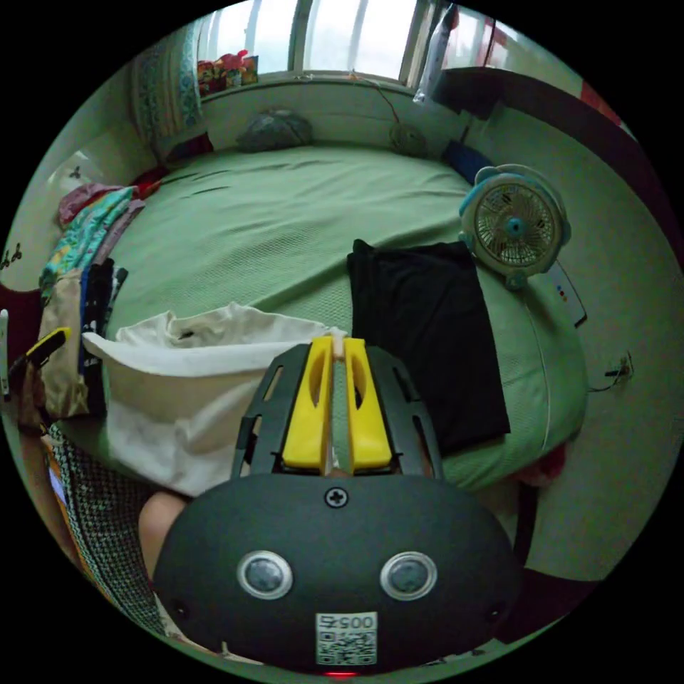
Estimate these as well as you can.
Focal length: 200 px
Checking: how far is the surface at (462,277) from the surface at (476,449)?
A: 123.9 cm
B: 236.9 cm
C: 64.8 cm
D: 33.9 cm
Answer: D
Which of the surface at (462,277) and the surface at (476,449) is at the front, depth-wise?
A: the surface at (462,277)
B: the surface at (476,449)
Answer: B
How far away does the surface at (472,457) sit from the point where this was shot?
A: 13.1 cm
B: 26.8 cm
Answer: B
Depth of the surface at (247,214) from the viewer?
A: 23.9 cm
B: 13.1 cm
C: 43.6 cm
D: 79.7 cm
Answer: C
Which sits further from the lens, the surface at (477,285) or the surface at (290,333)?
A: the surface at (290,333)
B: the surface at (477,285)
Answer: B
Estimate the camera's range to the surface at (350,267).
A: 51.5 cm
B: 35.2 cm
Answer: B
